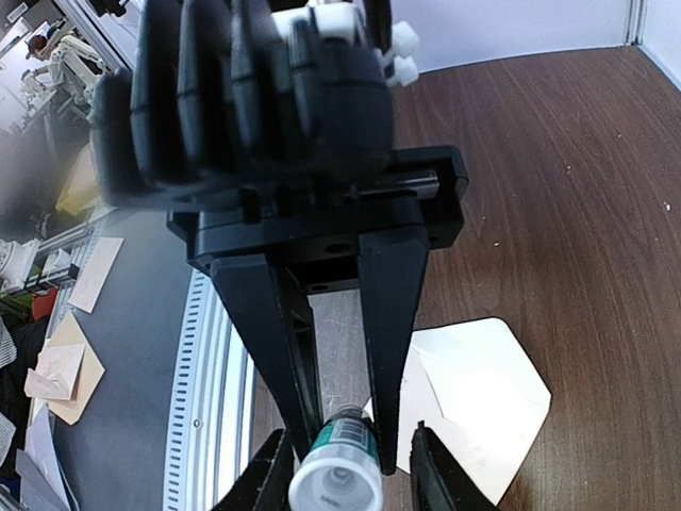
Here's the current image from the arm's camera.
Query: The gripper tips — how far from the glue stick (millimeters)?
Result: Roughly 17 mm.
